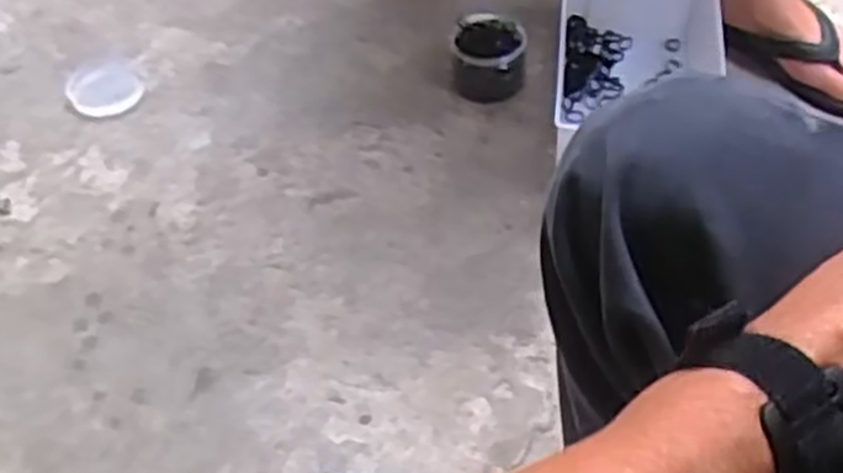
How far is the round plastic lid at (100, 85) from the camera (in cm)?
102.0
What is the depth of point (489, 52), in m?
0.989
